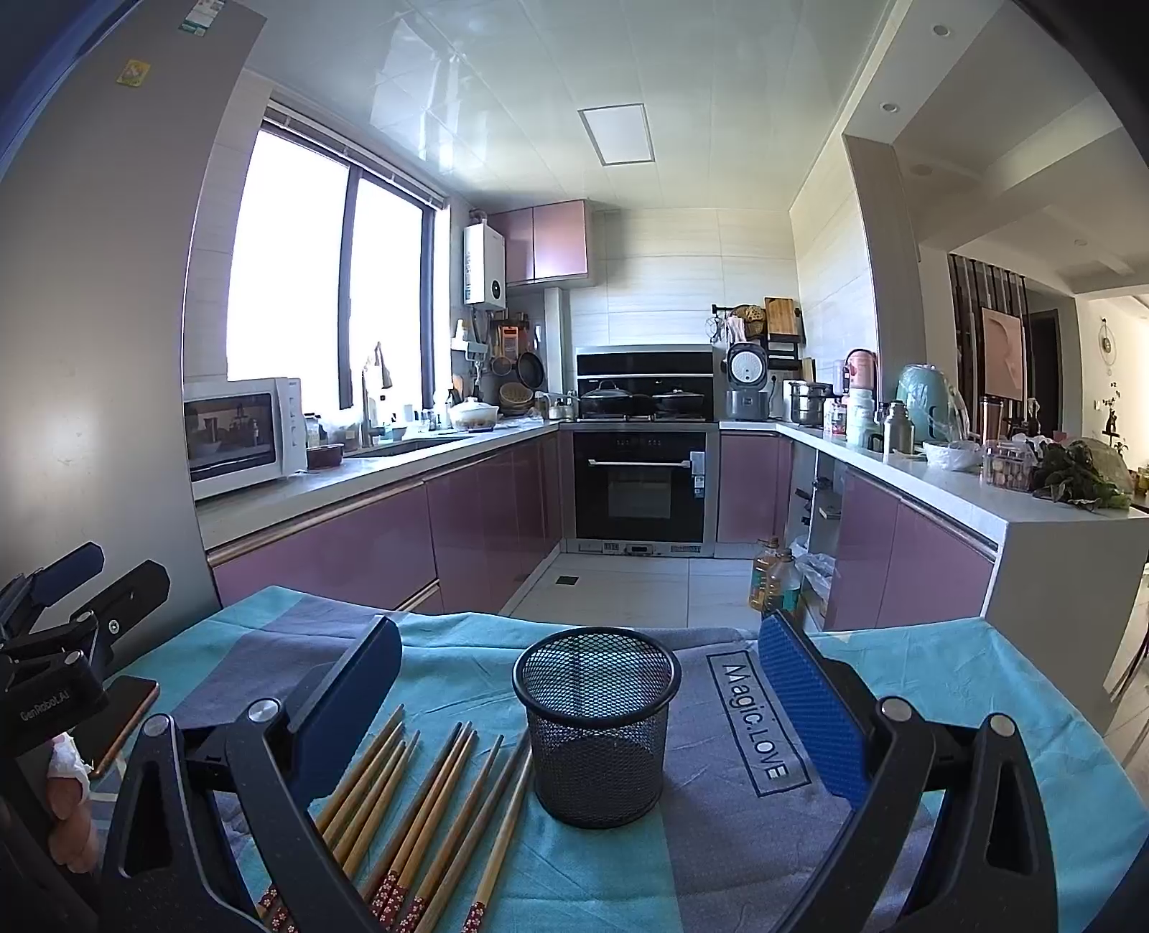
Prompt: I'm wondering whether the built-in oven at (x=644, y=481) is less wide than 2 m. Write 1 for yes and 0 for no.
Response: 1

Prompt: Figure out whether the built-in oven at (x=644, y=481) or the microwave is nearer the camera.
Response: That's the microwave.

